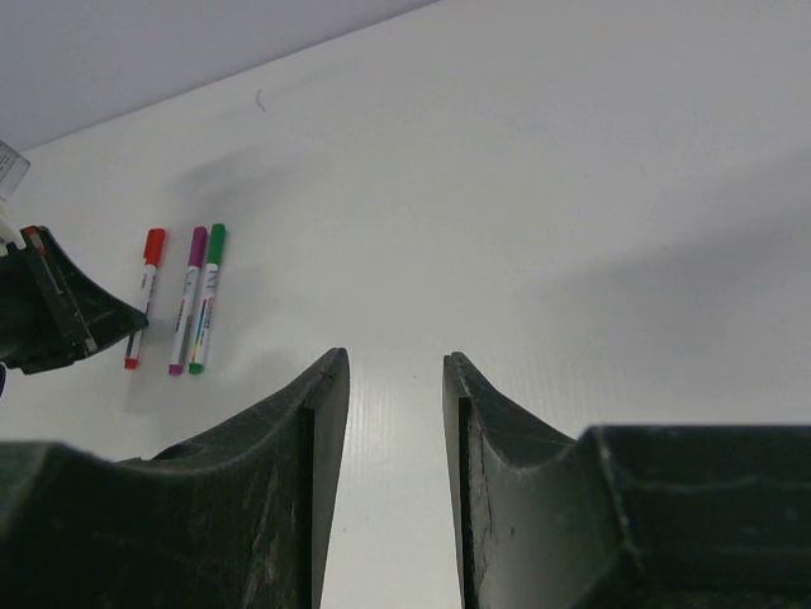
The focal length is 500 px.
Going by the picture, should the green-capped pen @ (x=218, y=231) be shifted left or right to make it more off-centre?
Left.

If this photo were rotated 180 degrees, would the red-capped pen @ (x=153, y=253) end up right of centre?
Yes.

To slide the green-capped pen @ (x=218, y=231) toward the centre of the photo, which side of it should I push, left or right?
Left.

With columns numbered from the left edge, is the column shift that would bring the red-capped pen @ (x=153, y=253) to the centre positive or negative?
Positive.

